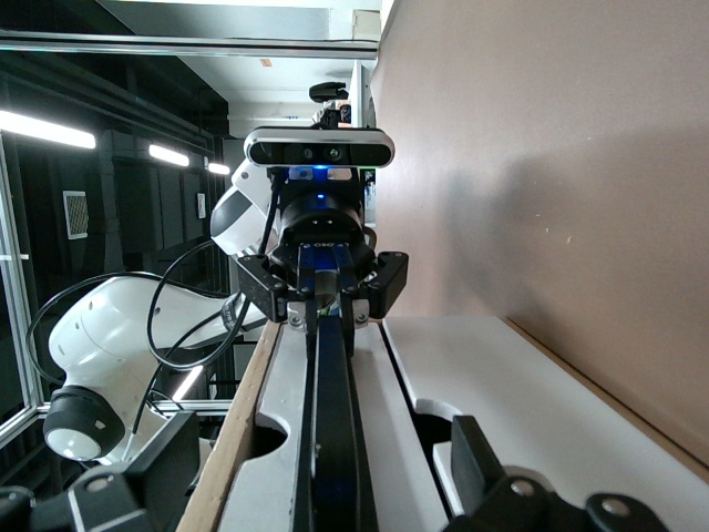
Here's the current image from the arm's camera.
The scene depth at the spot at column 177, row 304 is 52.4cm.
The scene depth at the spot at column 612, row 243 is 23.1cm.
The scene depth at the spot at column 674, row 299 is 18.9cm.
The scene depth at the spot at column 350, row 181 is 33.6cm.
The scene depth at the spot at column 489, row 163 is 41.1cm.
The scene depth at the spot at column 329, row 153 is 32.1cm.
The camera sees the spot at column 572, row 394 at a depth of 22.0cm.
